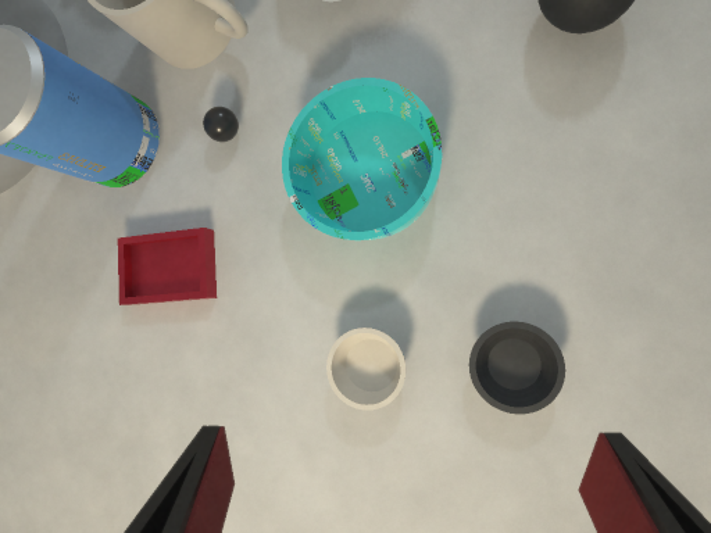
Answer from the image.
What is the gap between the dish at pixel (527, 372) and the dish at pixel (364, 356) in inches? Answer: 1.5
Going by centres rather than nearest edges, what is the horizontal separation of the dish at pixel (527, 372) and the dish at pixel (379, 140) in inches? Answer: 6.2
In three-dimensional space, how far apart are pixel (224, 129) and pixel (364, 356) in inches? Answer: 7.3
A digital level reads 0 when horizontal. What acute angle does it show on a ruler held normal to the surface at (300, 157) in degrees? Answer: 8
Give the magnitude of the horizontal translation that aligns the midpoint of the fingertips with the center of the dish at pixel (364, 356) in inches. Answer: 2.2
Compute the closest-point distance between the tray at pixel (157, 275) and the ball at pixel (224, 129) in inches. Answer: 2.5
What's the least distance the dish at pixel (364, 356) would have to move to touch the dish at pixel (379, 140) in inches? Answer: 2.2
